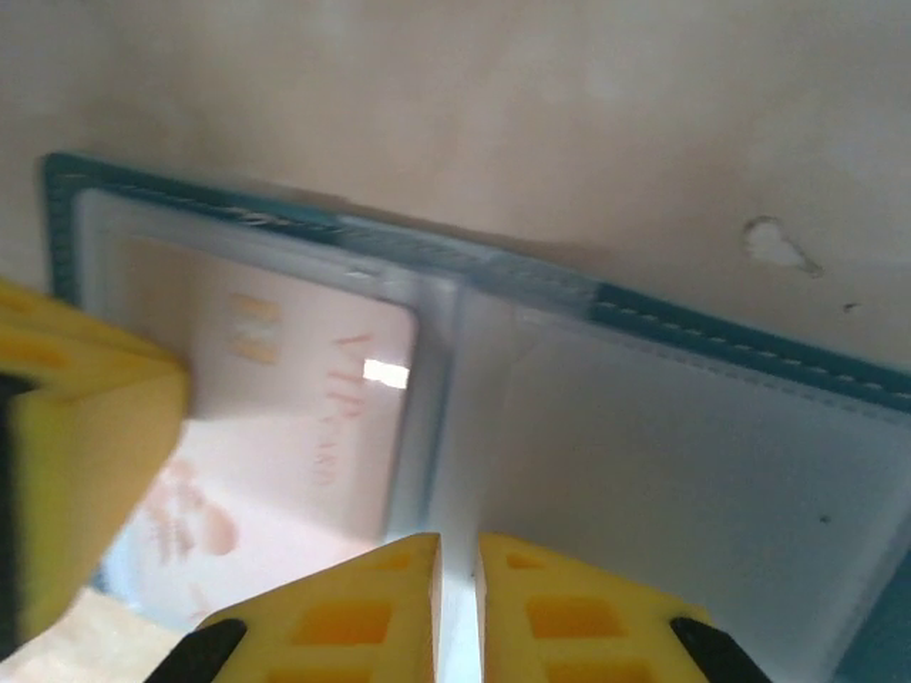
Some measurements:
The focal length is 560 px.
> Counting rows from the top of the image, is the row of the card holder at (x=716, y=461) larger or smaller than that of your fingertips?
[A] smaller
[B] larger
A
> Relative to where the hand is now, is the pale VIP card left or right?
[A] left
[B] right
A
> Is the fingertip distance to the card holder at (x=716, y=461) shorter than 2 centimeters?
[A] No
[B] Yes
A
